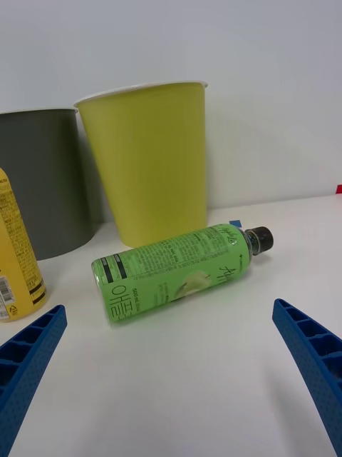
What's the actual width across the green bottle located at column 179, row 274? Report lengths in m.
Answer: It's about 0.060 m across.
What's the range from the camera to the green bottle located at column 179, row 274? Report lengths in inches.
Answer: Looks like 10.8 in.
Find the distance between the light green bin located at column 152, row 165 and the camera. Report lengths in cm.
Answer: 39.1 cm.
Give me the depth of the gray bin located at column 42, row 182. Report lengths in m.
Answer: The gray bin located at column 42, row 182 sits about 0.426 m away.
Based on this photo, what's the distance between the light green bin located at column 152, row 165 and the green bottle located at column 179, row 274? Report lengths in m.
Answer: The distance is about 0.181 m.
